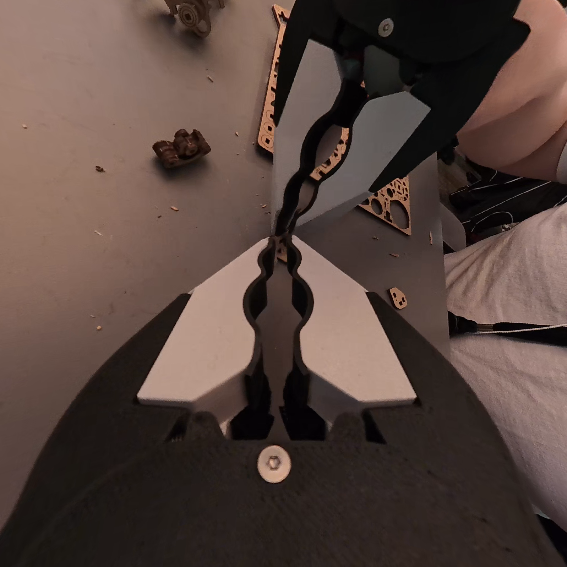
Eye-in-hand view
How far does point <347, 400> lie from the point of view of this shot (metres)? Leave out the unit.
0.07
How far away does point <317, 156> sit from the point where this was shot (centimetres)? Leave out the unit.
17
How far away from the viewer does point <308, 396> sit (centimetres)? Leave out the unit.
8
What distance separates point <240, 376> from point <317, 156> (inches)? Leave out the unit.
6
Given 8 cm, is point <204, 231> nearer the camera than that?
no
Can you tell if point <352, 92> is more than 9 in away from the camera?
no
